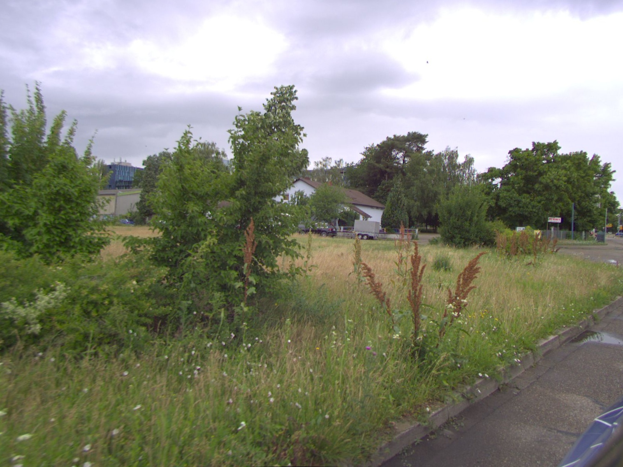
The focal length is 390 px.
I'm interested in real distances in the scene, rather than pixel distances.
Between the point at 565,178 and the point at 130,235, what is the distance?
4079cm

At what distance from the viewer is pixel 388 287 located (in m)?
6.87

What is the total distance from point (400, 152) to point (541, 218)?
4330 centimetres

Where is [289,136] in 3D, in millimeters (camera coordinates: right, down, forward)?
(-273, -1157, 4791)

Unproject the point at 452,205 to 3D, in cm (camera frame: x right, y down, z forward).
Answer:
(792, -152, 2205)

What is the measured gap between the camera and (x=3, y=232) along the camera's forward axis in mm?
4574

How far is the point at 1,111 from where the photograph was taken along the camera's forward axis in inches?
184

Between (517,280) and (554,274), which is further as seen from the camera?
(554,274)

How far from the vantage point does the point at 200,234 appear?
18.0 feet

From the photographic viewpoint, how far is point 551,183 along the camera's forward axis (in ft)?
119

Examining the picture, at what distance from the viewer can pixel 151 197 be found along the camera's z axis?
15.5 ft

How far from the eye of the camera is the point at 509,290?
24.2 feet

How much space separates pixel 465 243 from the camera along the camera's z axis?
22072 millimetres

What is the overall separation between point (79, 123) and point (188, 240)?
3586 millimetres

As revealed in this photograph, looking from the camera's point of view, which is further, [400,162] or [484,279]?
[400,162]

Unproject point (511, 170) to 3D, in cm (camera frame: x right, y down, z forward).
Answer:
(1976, -602, 3894)

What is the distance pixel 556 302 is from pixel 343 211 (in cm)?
4489

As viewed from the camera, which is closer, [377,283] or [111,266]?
[111,266]

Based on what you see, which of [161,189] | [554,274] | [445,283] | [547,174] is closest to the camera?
[161,189]

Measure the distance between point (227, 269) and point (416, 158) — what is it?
71.8m

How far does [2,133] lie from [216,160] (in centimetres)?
272

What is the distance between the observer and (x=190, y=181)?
16.2 ft

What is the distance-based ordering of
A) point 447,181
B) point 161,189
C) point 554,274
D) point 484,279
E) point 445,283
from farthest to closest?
point 447,181, point 554,274, point 484,279, point 445,283, point 161,189
